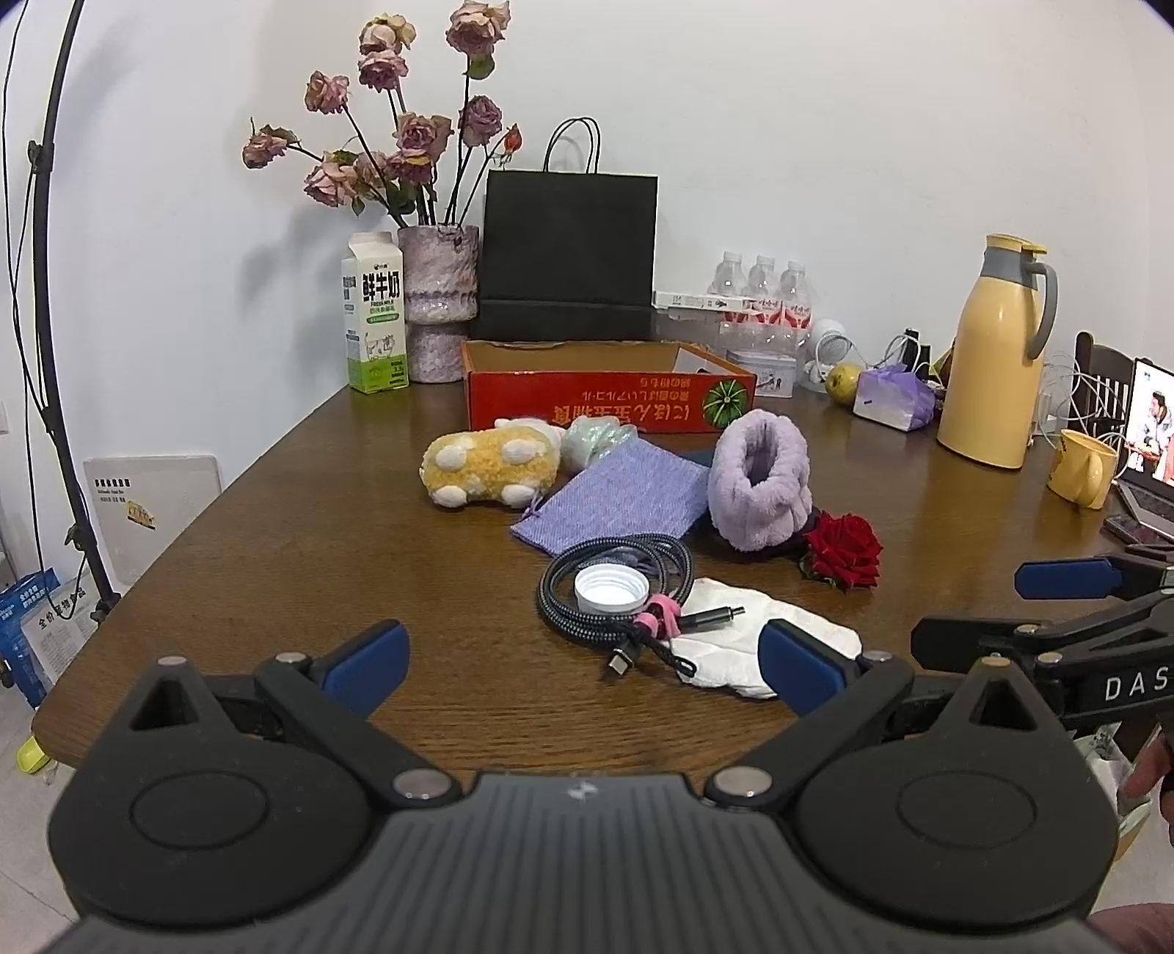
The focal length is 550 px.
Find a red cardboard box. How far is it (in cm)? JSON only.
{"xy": [658, 385], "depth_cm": 57.9}
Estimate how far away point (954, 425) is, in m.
0.618
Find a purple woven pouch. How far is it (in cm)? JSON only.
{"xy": [642, 488], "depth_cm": 40.7}
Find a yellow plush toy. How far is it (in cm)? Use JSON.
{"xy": [511, 461], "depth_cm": 39.1}
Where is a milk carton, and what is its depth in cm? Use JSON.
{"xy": [373, 269], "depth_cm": 67.7}
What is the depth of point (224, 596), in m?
0.286
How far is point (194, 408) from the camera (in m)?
0.873
